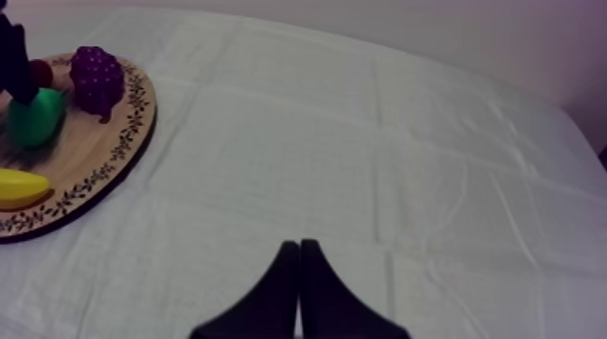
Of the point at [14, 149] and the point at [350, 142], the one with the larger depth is the point at [350, 142].
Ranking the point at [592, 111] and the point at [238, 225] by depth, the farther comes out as the point at [592, 111].
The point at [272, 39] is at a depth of 53.7 cm.
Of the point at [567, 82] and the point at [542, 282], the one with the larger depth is the point at [567, 82].
